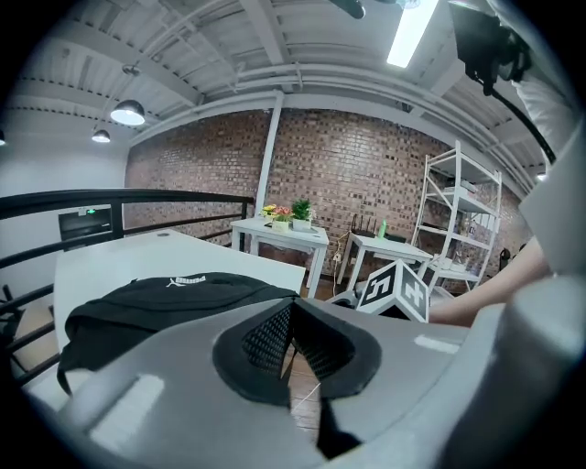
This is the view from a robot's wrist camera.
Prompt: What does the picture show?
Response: A gripper's wide-angle view of a black bag on a white table, in a room with a brick wall.

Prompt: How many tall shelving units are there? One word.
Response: One

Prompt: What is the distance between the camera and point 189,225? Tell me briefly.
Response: Close to 2.32 metres.

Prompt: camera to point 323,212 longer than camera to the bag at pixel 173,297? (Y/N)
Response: Y.

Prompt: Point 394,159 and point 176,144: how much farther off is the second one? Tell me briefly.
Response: Something like 0.66 metres.

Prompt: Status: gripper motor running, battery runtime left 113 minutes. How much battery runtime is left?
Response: There are 113 minutes of battery runtime left.

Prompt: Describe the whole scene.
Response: A fisheye view looks past a grey gripper with black fingers towards a white table with a black bag on it. Behind are small white tables with plants and flowers, a tall white shelf and a brick wall. A person's arm is visible on the right, and lights hang from a white ceiling with exposed pipes.

